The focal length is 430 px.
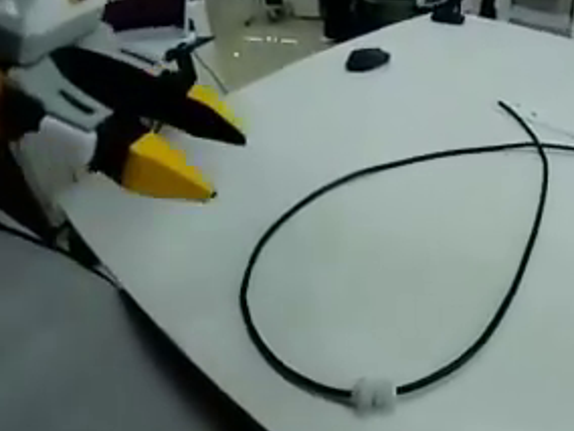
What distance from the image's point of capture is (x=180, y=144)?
2.230 feet

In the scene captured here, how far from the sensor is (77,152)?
0.194 meters

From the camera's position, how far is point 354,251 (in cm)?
41.8

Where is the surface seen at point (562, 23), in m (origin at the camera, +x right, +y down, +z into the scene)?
(1.388, -1.095, 1.769)

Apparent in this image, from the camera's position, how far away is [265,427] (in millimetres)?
293

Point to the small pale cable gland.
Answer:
(370, 391)

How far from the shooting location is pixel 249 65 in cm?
322.1

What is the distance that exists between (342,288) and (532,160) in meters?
0.317

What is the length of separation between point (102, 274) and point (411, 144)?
42.6cm

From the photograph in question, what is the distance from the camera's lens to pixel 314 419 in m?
0.290

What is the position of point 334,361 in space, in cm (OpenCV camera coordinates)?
(3.6, 11.6, 32.7)

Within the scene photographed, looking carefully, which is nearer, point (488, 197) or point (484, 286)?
point (484, 286)

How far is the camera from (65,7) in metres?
0.182

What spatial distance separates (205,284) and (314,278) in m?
0.112

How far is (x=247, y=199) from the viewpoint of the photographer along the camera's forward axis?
0.523 m

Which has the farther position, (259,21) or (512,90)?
(259,21)

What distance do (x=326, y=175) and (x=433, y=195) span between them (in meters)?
0.136

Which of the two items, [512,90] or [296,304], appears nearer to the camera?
[296,304]
